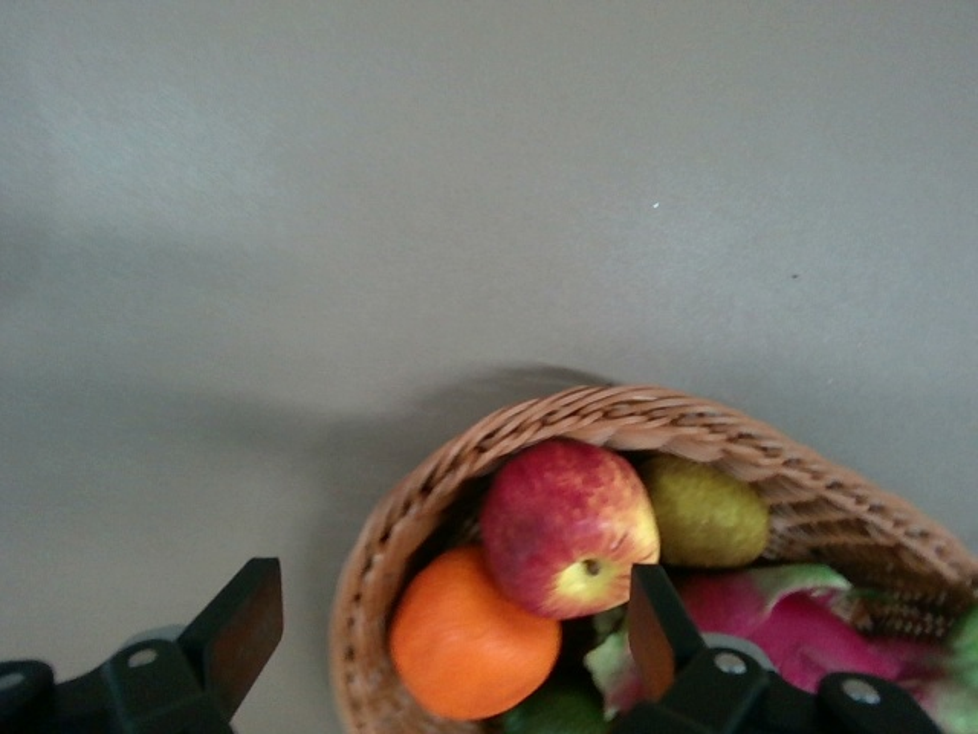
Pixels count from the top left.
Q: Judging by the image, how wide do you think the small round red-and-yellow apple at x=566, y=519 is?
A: 6.8cm
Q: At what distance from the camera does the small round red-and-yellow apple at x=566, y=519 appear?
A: 22.0cm
